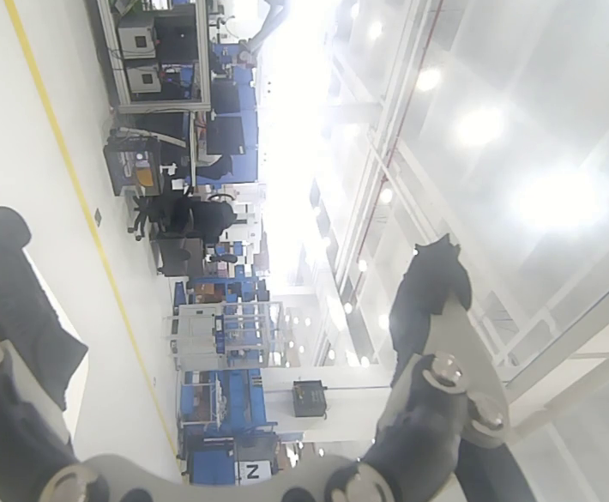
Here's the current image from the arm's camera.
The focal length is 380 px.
<question>The point at x=213, y=311 vs the point at x=91, y=261: is the first one nearer the camera? Write 1 for yes and 0 for no.</question>
<answer>0</answer>
<question>How much more remote from the camera is the point at x=114, y=441 than the point at x=59, y=101?</question>
<answer>0.92 m</answer>
<question>Compute the depth of the point at x=266, y=28 in camera coordinates.</question>
<answer>3.38 m</answer>
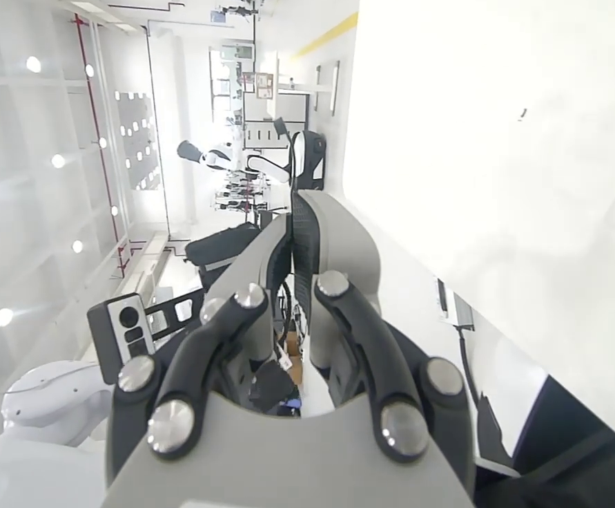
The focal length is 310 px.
<question>The point at x=605, y=374 vs the point at x=385, y=47: is the first one nearer the camera? Write 1 for yes and 0 for no.</question>
<answer>1</answer>
<question>How much more remote from the camera is the point at x=94, y=168 than the point at x=581, y=17?</question>
<answer>5.72 m</answer>
<question>Compute the depth of the point at x=498, y=366 in camera coordinates.</question>
<answer>0.78 m</answer>
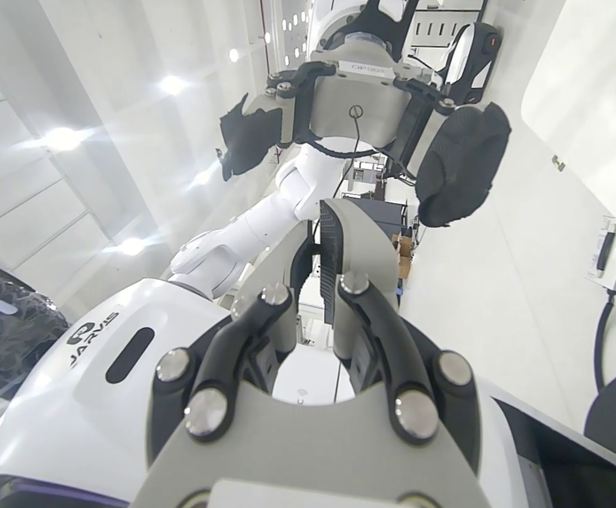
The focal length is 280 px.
<question>The point at x=258, y=235 vs the point at x=231, y=437: is the first one nearer the camera? Write 1 for yes and 0 for no.</question>
<answer>0</answer>
<question>Compute the depth of the point at x=446, y=19 in camera coordinates.</question>
<answer>2.53 m</answer>
